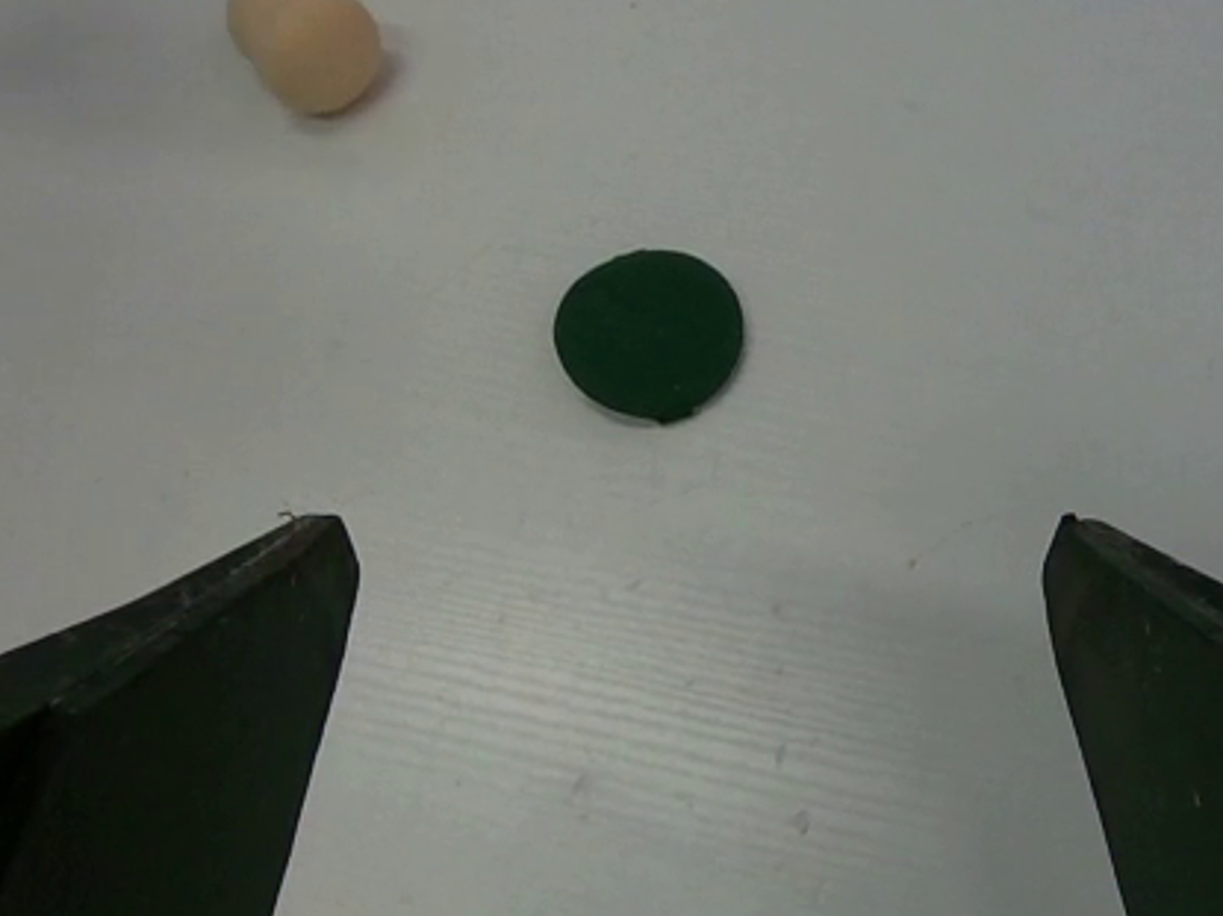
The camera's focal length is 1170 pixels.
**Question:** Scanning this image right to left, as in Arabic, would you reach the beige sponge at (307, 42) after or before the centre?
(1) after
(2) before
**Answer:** 1

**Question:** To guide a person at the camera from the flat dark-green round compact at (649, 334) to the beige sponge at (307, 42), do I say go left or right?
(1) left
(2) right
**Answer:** 1

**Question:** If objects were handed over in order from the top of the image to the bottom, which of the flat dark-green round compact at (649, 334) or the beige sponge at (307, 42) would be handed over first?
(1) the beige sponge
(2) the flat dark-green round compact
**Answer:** 1

